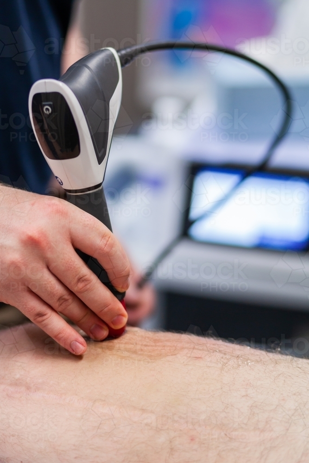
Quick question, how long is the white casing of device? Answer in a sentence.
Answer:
The span of the white casing of device along its longest direction is 0.107 metres.
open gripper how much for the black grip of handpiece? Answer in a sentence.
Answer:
The span of the black grip of handpiece from edge to edge is 0.033 metres.
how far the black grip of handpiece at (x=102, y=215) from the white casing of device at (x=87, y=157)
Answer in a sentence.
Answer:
The actual distance between the black grip of handpiece at (x=102, y=215) and the white casing of device at (x=87, y=157) is close to 0.056 metres.
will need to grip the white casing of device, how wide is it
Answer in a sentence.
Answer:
Measured across, the white casing of device comes to 0.057 metres.
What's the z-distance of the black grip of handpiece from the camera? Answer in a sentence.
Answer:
The black grip of handpiece sits 0.393 metres from the camera.
